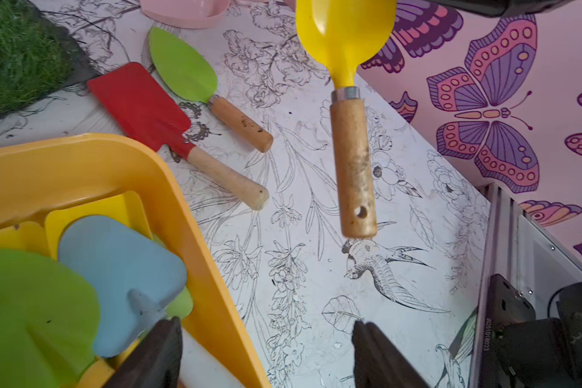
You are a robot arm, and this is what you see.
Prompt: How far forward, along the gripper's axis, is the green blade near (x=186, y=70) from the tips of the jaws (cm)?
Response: About 30.3 cm.

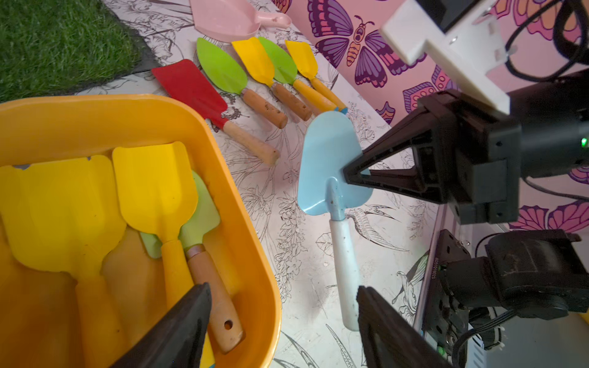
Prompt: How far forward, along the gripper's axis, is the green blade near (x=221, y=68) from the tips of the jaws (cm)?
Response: About 31.2 cm.

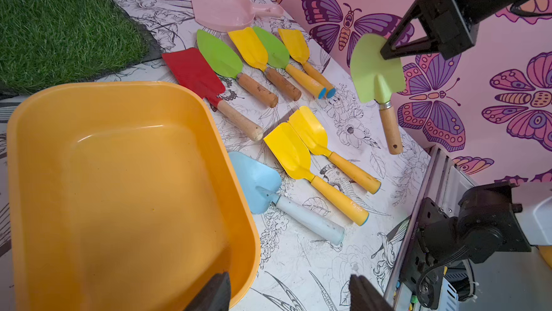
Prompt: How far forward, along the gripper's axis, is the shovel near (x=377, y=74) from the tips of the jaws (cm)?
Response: About 28.3 cm.

